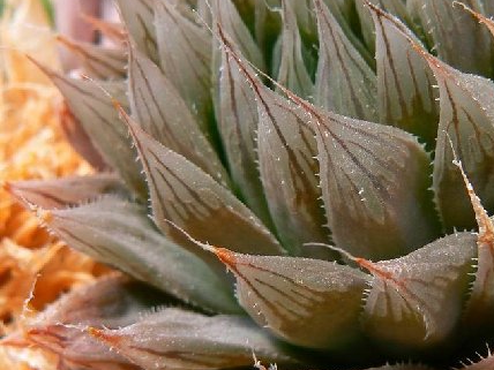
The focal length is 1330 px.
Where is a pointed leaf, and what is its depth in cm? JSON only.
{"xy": [193, 344], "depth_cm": 11.8}
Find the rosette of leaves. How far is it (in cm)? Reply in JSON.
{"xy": [321, 183], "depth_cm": 11.4}
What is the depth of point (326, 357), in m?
0.123
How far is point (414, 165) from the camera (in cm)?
11.6
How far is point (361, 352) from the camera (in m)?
0.121
